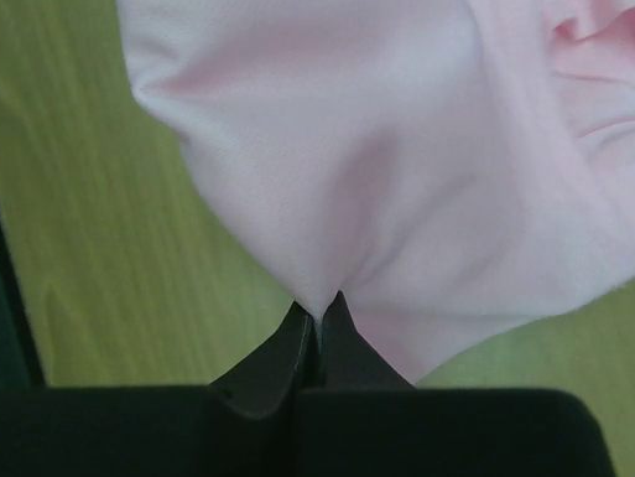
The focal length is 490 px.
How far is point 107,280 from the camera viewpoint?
0.265 m

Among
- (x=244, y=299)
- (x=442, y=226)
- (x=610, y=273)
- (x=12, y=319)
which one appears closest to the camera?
(x=442, y=226)

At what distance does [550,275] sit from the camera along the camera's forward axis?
0.683ft

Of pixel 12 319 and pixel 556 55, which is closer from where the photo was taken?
pixel 556 55

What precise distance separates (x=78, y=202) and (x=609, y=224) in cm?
26.3

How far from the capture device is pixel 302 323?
0.381ft

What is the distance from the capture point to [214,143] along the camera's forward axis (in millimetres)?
118

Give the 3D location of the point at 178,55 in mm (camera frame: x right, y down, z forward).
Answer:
(-34, -46, 122)

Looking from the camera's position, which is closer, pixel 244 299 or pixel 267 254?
pixel 267 254

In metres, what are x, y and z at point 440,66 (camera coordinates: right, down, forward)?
(0.047, -0.066, 0.183)

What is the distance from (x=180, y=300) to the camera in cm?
26.0

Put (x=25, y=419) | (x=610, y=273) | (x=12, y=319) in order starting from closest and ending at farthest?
(x=25, y=419)
(x=610, y=273)
(x=12, y=319)

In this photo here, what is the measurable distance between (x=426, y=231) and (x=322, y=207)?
0.070m

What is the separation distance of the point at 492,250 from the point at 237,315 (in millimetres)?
133

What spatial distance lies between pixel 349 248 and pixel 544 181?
11.1 cm

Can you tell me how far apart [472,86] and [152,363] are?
0.693ft

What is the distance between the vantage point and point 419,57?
7.09 inches

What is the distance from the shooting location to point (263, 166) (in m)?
0.120

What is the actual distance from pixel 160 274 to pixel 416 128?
157 mm

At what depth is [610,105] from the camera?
0.208 metres

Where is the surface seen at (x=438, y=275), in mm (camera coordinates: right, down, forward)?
(48, 15, 191)

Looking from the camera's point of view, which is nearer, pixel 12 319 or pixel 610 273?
pixel 610 273

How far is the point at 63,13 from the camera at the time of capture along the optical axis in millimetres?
254
